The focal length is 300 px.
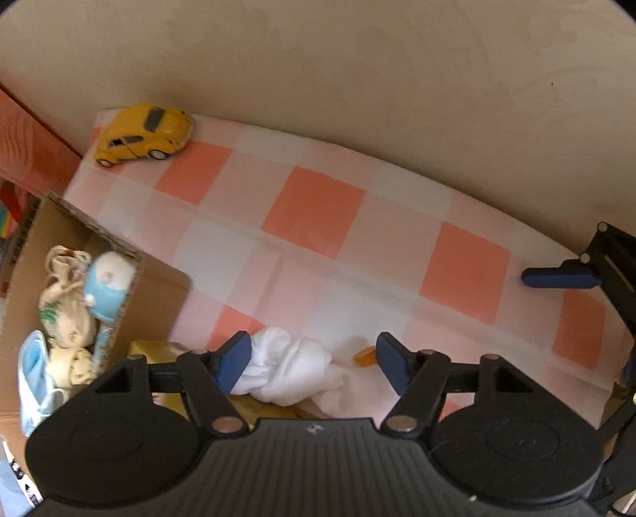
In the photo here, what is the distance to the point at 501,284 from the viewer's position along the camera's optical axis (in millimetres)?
172

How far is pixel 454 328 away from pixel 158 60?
0.299m

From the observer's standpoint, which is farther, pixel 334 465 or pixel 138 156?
pixel 138 156

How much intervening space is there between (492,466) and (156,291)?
0.172 metres

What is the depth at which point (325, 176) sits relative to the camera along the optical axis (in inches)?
8.06

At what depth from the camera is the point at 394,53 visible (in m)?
0.118

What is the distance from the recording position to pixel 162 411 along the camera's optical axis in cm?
6.0

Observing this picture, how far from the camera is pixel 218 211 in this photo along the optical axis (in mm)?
208

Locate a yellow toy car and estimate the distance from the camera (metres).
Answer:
(145,135), 0.202 metres

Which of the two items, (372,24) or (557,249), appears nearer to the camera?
(372,24)

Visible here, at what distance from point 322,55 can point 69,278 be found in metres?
0.224

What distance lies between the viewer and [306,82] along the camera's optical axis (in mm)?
164

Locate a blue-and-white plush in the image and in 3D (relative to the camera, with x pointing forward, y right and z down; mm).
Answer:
(107, 284), at (141, -119, 10)

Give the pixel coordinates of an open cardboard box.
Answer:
[159,294]

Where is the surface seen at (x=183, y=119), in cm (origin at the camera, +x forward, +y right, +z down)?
(21.8, -11.5, -12.9)

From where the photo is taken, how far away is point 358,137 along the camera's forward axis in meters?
0.197

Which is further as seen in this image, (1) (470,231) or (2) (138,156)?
(2) (138,156)

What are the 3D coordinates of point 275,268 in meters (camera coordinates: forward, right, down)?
(0.192, -0.026, 0.001)

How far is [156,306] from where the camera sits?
15.9cm

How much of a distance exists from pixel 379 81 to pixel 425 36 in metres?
0.044
